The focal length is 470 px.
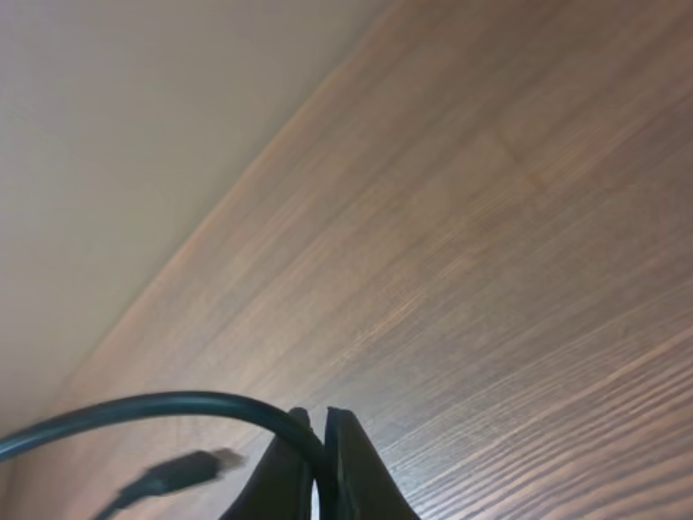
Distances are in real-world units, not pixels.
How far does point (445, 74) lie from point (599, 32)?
0.462 feet

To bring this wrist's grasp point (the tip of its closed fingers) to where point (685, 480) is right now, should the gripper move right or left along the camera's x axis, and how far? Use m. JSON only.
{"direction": "right", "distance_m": 0.169}

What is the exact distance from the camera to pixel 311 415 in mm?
415

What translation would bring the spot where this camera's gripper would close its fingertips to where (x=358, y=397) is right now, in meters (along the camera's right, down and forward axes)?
(0.014, 0.079, 0.293)

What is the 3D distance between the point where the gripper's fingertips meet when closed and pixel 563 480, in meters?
0.231

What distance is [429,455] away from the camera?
32.6cm

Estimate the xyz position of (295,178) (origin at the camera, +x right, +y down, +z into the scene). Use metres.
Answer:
(-0.065, -0.102, 0.586)

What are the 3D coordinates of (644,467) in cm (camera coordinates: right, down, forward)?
(15.3, 10.6, 24.5)

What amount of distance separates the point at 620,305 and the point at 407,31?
0.395 m

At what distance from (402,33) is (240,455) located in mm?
494

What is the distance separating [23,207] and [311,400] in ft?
1.684

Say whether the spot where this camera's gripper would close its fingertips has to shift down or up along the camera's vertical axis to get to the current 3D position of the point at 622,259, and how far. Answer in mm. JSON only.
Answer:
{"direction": "up", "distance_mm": 35}

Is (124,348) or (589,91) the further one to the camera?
(124,348)

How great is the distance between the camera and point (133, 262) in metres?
0.752

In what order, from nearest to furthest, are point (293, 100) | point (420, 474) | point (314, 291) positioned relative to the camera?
point (420, 474) → point (314, 291) → point (293, 100)

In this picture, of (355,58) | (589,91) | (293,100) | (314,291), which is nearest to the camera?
(589,91)

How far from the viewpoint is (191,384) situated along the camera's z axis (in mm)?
571

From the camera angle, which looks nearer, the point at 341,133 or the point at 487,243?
the point at 487,243

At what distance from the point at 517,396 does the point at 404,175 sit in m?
0.229

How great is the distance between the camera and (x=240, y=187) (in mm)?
683

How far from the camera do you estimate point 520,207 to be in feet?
1.156

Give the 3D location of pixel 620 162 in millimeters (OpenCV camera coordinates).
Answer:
(179, -64, 314)

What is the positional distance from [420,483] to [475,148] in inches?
10.54

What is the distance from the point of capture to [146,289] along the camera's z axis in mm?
782

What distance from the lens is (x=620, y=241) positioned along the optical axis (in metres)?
0.296

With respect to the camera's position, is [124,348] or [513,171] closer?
[513,171]

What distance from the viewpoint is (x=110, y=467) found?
635 mm
